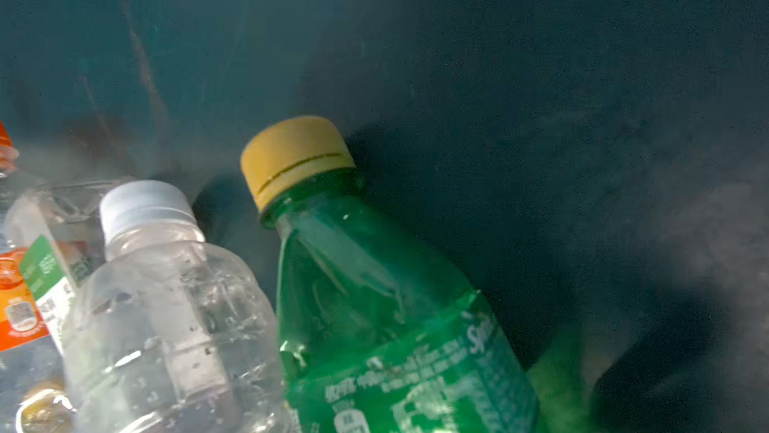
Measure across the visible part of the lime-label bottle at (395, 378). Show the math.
Actual size ≈ 5.1 cm
Opposite edges: (300, 422), (501, 330)
Apparent size = sqrt((501 - 300)^2 + (422 - 330)^2) = 221 px
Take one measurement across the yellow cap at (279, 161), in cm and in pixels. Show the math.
Actual size ≈ 2.6 cm
Opposite edges: (245, 178), (339, 133)
Apparent size = sqrt((339 - 245)^2 + (178 - 133)^2) = 104 px
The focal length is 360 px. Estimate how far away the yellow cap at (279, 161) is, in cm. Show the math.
Depth = focal length * actual size / apparent size = 360 * 2.6 / 104 = 9.0 cm
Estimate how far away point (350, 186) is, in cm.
9.2
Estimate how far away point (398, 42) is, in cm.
9.8
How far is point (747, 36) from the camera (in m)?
0.07
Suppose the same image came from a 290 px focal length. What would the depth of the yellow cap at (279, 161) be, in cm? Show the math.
Depth = focal length * actual size / apparent size = 290 * 2.6 / 104 = 7.2 cm
